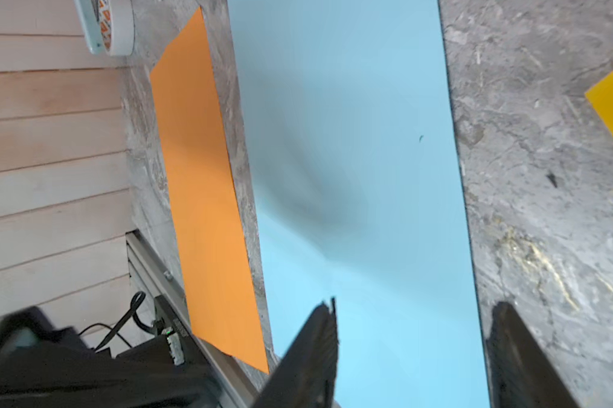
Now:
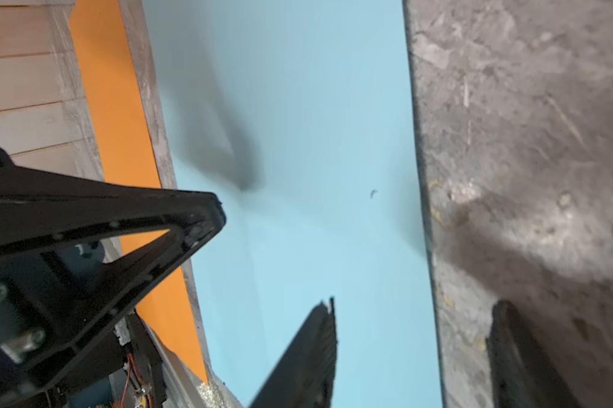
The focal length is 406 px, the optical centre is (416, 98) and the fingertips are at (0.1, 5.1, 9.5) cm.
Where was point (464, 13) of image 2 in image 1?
[475, 10]
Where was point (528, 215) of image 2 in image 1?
[518, 120]
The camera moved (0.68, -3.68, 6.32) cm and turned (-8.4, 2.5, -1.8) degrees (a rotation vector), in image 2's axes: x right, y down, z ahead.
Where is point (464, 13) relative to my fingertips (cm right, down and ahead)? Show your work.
Match in image 1: (475, 10)
Lens distortion: small
Without the rotation = (475, 10) rotated by (8.4, -2.5, 1.8) degrees = (463, -52)
Parallax in y = -52 − 13 = -65 px
Pixels from centre = -52 − 98 = -150 px
Depth = (focal length × move down − pixels from centre × move ahead) ÷ parallax = (406 × (-3.68) − (-150) × 6.32) ÷ (-65) = (-1494.08 − (-948)) ÷ (-65) = -546.08 ÷ (-65) = 8.4 cm
Right of the camera = (x − centre x) × depth ÷ focal length = (464 − 416) × 8.4 ÷ 406 = 1.0 cm
Down from the camera = (y − centre y) × depth ÷ focal length = (13 − 98) × 8.4 ÷ 406 = -1.8 cm
Offset = (right, down, depth) − fingertips = (1.0, -1.8, 8.4) − (0.1, 5.1, 9.5) = (0.9, -6.9, -1.1) cm
Would closing now pinch that exact spot? no
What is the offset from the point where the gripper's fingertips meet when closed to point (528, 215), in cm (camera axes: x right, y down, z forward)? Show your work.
Match in image 1: (518, 120)
Lens distortion: small
Without the rotation = (518, 120) rotated by (8.4, -2.5, 1.8) degrees = (500, 63)
Parallax in y = 63 − 215 = -152 px
Pixels from centre = 63 − 98 = -35 px
Depth = (focal length × move down − pixels from centre × move ahead) ÷ parallax = (406 × (-3.68) − (-35) × 6.32) ÷ (-152) = (-1494.08 − (-221.2)) ÷ (-152) = -1272.88 ÷ (-152) = 8.4 cm
Right of the camera = (x − centre x) × depth ÷ focal length = (528 − 416) × 8.4 ÷ 406 = 2.3 cm
Down from the camera = (y − centre y) × depth ÷ focal length = (215 − 98) × 8.4 ÷ 406 = 2.4 cm
Offset = (right, down, depth) − fingertips = (2.3, 2.4, 8.4) − (0.1, 5.1, 9.5) = (2.2, -2.7, -1.1) cm
Would closing now pinch that exact spot? no
